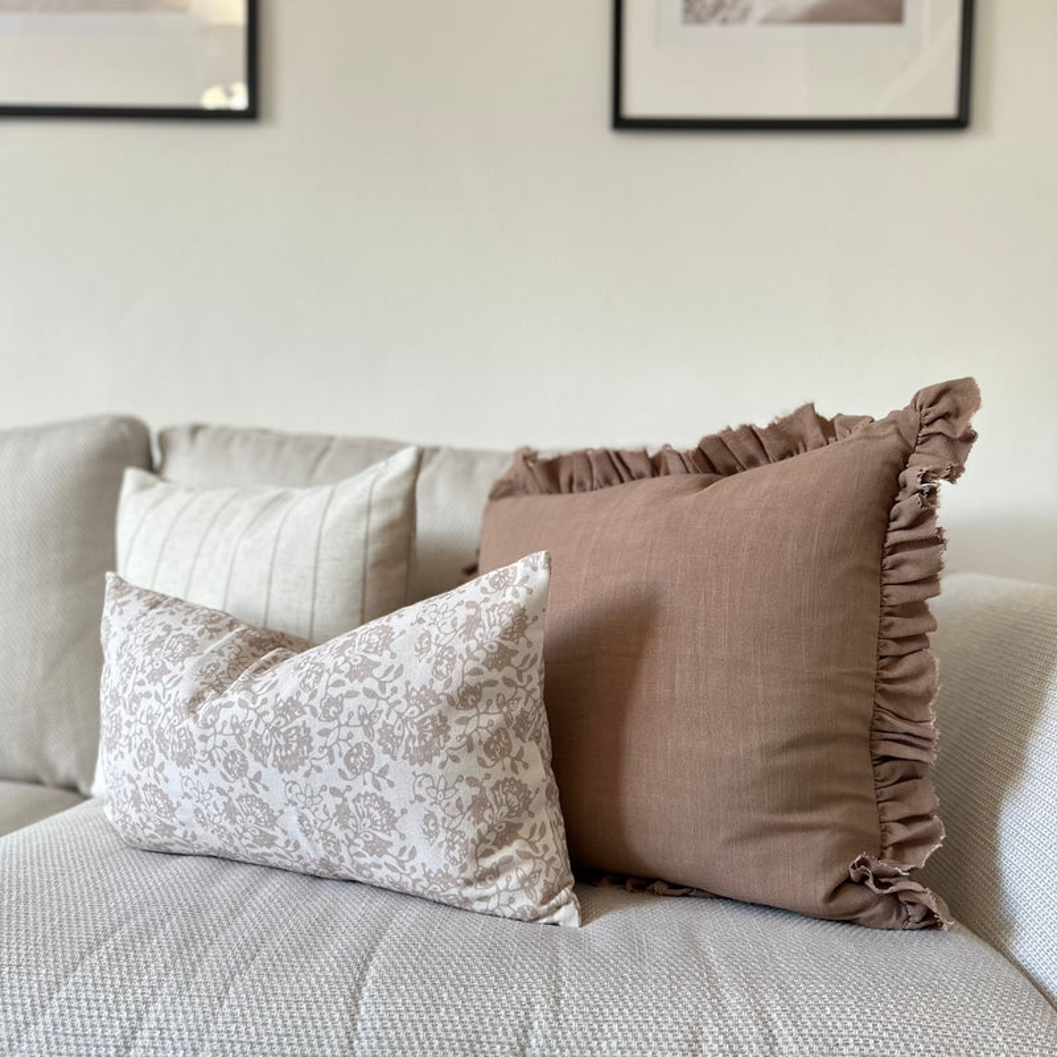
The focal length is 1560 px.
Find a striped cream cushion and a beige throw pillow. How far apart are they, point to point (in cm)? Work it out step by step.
Striped cream cushion: at (276, 547), depth: about 190.6 cm
Beige throw pillow: at (348, 744), depth: about 154.4 cm
Gap across the image: about 23.0 cm
Depth gap = 190.6 - 154.4 = 36.2 cm
Straight-line distance = sqrt(gap across the image^2 + depth gap^2) = sqrt(23.0^2 + 36.2^2) = 42.9 cm
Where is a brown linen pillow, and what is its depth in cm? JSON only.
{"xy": [751, 653], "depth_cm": 158.1}
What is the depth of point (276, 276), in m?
2.475
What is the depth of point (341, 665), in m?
1.575
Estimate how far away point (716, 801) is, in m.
1.564
